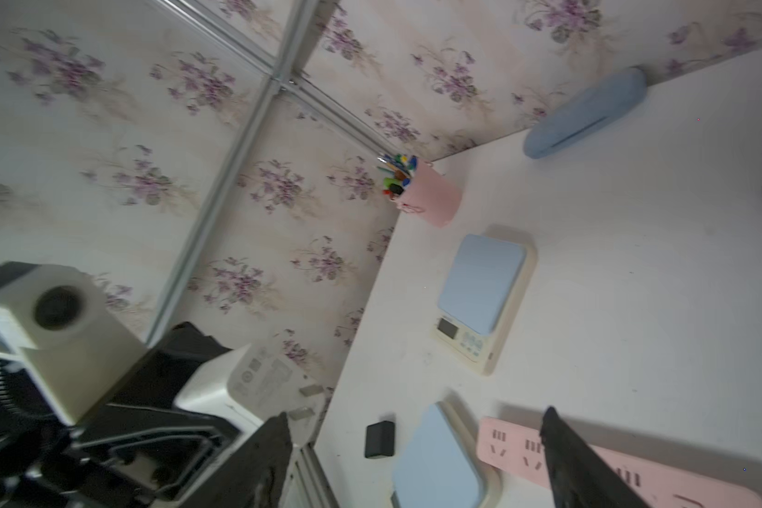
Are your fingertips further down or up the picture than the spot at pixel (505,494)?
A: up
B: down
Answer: A
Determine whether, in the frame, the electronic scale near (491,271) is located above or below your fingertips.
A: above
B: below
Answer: A
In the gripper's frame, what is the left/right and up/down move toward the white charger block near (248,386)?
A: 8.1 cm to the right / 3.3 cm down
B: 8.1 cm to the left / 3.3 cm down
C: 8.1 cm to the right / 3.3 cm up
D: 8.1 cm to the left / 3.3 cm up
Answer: B
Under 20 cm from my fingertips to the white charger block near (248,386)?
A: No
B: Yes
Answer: B
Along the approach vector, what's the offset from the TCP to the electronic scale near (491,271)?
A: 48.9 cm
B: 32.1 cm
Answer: B
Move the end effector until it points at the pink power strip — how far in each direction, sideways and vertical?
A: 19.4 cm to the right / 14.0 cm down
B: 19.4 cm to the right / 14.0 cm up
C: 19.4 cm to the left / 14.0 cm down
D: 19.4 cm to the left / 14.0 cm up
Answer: A
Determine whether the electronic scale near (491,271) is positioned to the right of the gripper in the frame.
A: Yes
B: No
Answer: A
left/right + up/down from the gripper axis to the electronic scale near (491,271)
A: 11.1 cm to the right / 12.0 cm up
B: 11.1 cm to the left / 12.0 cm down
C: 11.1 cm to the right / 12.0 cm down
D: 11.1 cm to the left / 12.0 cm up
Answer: C
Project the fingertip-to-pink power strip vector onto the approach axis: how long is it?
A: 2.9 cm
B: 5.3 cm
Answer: B
